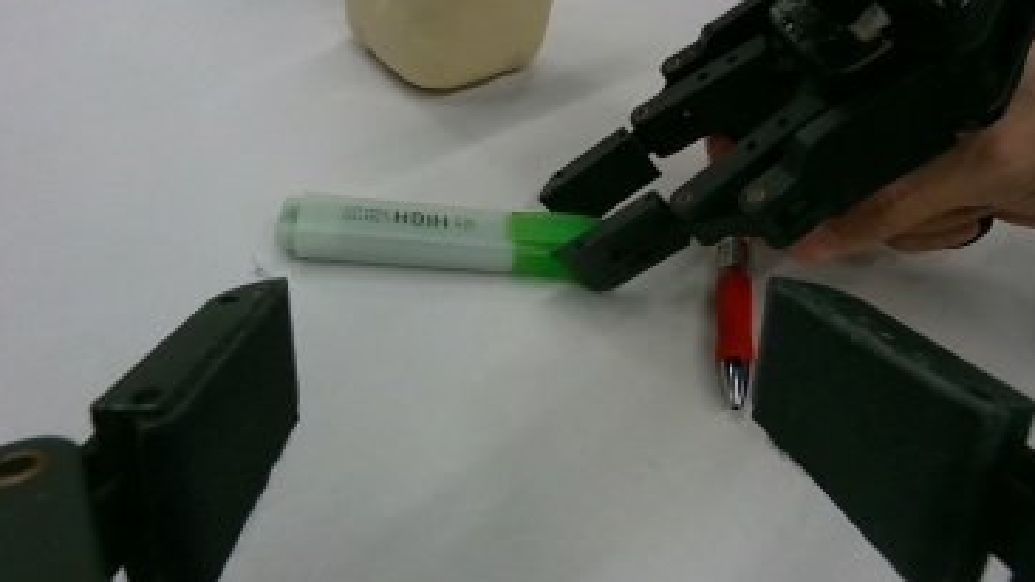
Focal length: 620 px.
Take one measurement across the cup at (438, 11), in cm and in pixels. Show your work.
True span ≈ 9.9 cm
Edge pixels: (346, 11), (550, 11)
Apparent span = 550 − 346 = 204 px
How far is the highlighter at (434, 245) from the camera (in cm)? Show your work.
True span ≈ 2.1 cm
Edge pixels: (433, 267), (438, 208)
Apparent span = √((438 − 433)² + (267 − 208)²) = 59 px
Distance from the camera = focal length × true span ÷ apparent span = 620 × 2.1 ÷ 59 = 22.1 cm
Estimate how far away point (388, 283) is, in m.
0.214
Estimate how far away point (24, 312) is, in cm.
18.8
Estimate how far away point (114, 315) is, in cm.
19.1
